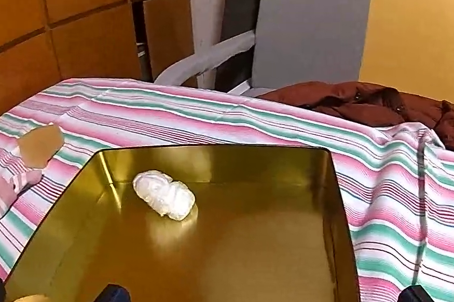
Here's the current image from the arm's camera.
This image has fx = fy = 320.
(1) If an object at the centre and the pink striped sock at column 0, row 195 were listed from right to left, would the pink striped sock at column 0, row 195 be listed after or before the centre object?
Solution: After.
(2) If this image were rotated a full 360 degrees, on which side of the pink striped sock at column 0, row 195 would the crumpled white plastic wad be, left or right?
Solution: Right.
